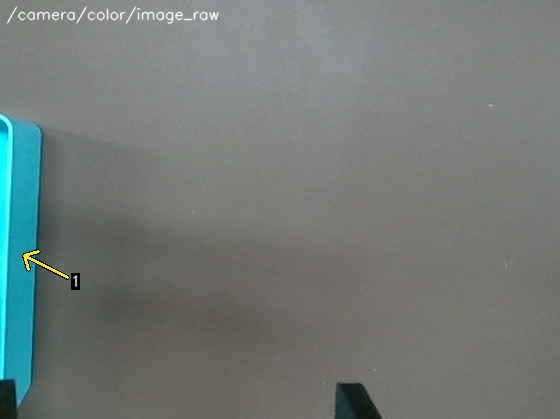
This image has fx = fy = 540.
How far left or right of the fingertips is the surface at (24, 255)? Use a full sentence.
The lateral shift required before the jaws line up with the surface at (24, 255) is 17.9 centimeters to the left.
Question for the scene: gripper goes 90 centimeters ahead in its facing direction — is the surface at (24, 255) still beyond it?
no
